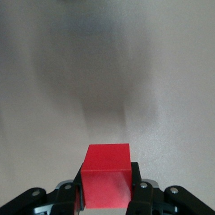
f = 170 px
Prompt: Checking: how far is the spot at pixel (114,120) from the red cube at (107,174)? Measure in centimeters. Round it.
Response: 11

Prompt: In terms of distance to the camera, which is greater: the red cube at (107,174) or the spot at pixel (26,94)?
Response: spot at pixel (26,94)

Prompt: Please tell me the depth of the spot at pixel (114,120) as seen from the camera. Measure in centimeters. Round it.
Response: 22

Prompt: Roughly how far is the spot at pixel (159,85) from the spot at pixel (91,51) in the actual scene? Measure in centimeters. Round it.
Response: 9

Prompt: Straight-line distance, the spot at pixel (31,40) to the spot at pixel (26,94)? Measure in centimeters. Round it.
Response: 7

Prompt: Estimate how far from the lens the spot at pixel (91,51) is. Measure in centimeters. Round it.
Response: 21

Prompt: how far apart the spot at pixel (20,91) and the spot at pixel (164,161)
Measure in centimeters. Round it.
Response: 21

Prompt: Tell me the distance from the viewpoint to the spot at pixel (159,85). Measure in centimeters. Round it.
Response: 21

